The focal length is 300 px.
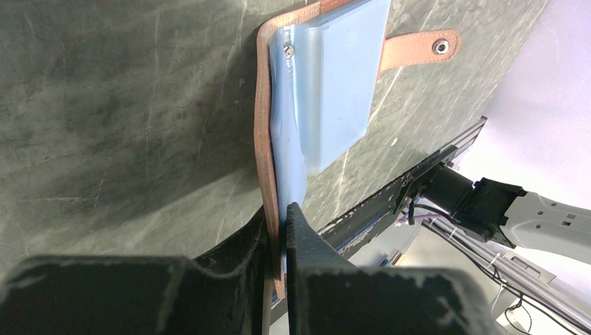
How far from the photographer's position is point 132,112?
0.104m

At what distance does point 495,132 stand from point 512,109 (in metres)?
0.058

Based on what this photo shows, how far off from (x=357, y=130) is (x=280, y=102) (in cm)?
9.1

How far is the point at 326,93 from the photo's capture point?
6.13 inches

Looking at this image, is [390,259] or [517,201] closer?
[517,201]

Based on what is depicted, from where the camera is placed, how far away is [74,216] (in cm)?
10.9

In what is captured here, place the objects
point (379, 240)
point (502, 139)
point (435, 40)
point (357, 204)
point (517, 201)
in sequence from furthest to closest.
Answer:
point (502, 139)
point (379, 240)
point (517, 201)
point (357, 204)
point (435, 40)

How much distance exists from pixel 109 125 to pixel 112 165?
1.6 centimetres

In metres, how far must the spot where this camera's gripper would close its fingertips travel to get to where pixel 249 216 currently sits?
0.052

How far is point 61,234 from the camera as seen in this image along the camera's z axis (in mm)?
109

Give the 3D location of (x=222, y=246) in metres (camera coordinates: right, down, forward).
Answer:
(-0.021, 0.023, 0.089)

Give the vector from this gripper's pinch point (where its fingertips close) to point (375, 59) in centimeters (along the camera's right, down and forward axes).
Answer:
(5.4, -8.2, 2.7)

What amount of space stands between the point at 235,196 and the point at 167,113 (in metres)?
0.071

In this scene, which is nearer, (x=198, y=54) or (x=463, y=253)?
(x=198, y=54)

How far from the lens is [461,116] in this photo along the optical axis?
486 millimetres

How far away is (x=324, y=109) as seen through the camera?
0.161 meters

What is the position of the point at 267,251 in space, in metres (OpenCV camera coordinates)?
(-0.009, 0.028, 0.101)

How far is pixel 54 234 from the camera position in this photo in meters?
0.107

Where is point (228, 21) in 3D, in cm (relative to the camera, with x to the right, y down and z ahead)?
(-2.4, -5.5, 11.2)

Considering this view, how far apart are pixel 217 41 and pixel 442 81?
0.941 feet

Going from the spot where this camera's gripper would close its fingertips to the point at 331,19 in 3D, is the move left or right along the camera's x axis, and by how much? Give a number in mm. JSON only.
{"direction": "right", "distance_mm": 23}

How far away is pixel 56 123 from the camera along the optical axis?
9.0 cm

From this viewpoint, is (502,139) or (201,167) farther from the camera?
(502,139)

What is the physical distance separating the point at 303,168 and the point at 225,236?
0.064 m

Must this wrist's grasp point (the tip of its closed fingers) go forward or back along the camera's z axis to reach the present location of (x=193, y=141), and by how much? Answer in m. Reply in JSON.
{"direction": "back", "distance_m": 0.020}

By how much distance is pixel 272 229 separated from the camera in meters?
0.112

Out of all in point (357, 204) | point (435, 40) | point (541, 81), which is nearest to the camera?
point (435, 40)
